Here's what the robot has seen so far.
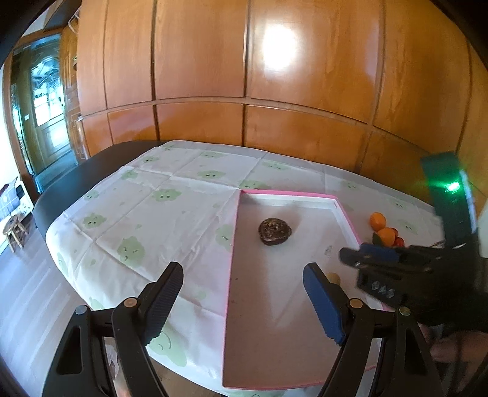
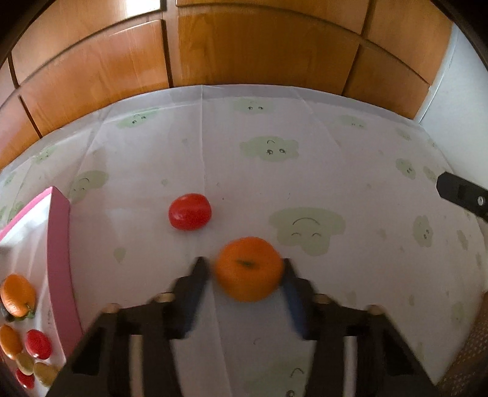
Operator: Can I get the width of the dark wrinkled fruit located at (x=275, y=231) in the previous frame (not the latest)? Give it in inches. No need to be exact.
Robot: 2 inches
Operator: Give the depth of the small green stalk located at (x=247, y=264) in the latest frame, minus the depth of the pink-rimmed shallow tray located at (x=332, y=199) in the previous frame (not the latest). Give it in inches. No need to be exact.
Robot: -9 inches
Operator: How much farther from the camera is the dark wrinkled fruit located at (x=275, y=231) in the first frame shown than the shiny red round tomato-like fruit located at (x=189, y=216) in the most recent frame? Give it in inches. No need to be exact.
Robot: 5 inches
